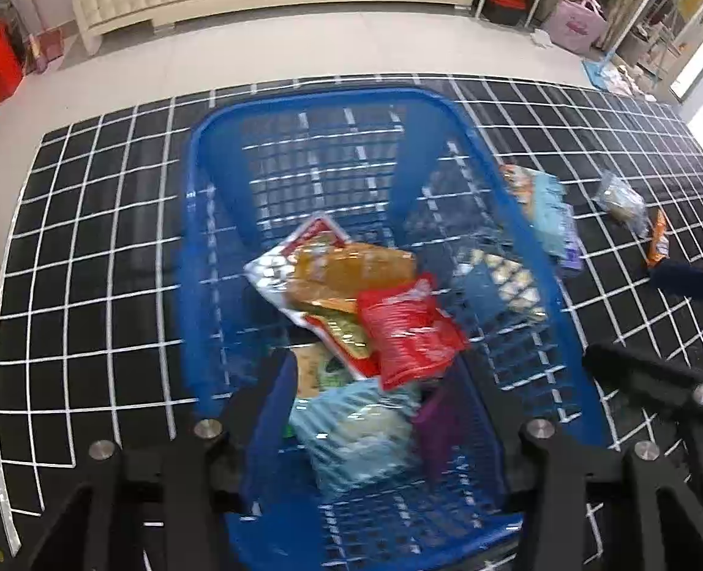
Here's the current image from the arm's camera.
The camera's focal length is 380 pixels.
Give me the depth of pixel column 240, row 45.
Roughly 111.9 cm from the viewpoint.
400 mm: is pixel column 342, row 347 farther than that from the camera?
No.
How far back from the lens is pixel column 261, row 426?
8.6 cm from the camera.
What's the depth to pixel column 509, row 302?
Pixel column 509, row 302 sits about 20.3 cm away.
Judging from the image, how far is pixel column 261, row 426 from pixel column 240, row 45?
Somewhere around 142.3 cm.
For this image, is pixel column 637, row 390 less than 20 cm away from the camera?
Yes.
